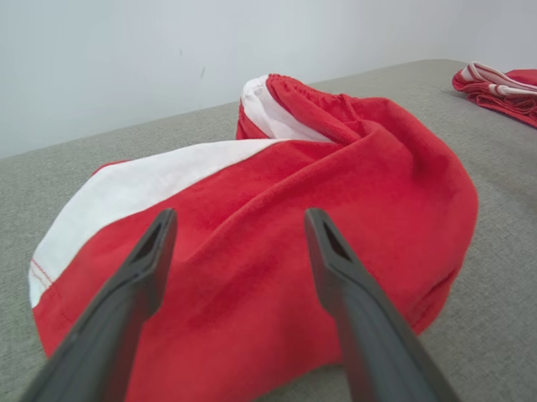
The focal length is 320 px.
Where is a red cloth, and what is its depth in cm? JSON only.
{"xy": [238, 333], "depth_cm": 13.1}
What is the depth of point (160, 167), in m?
0.174
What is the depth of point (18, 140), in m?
0.444
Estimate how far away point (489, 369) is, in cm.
13.8
